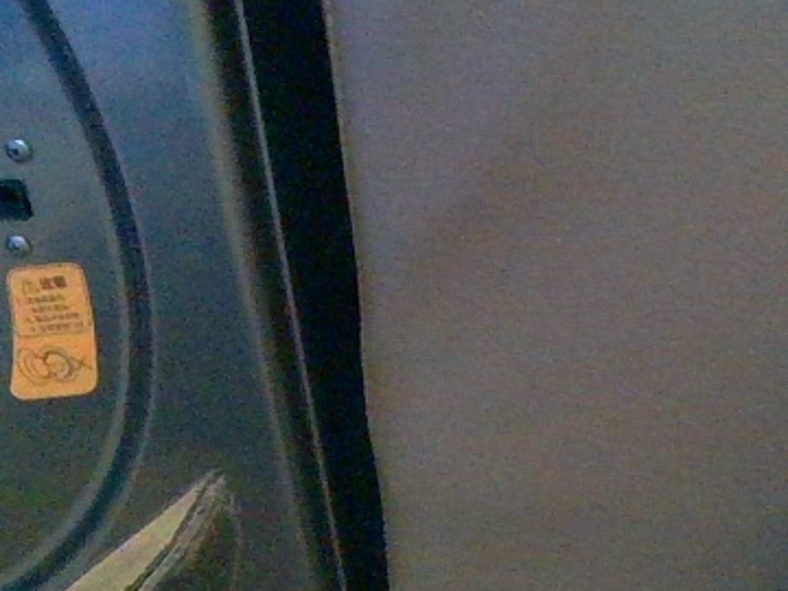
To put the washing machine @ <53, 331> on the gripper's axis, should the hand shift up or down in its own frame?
It's down in the gripper's frame.
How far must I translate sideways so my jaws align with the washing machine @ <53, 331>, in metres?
Should be 0.180 m to the left.
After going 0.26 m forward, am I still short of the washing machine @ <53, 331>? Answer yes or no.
No.
